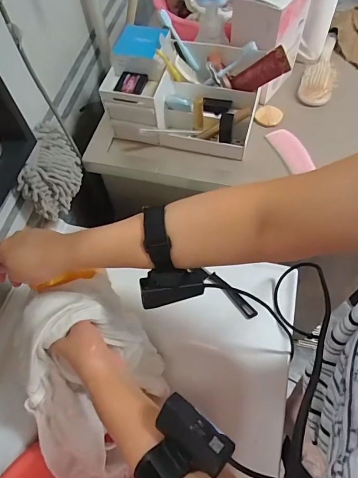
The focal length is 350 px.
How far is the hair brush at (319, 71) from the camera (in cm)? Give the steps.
Edges: (336, 34), (307, 106)
True span parallel to the image plane ≈ 15.6 cm
Apparent span = √((336 - 307)² + (106 - 34)²) = 78 px
Depth = focal length · true span / apparent span = 350 · 15.6 / 78 = 70.0 cm
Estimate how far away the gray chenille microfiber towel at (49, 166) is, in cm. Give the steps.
Edges: (65, 135), (36, 213)
True span parallel to the image plane ≈ 14.9 cm
Apparent span = √((65 - 36)² + (213 - 135)²) = 83 px
Depth = focal length · true span / apparent span = 350 · 14.9 / 83 = 62.8 cm
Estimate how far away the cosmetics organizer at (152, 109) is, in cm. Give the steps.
Edges: (103, 80), (252, 124)
True span parallel to the image plane ≈ 27.5 cm
Apparent span = √((252 - 103)² + (124 - 80)²) = 155 px
Depth = focal length · true span / apparent span = 350 · 27.5 / 155 = 62.1 cm
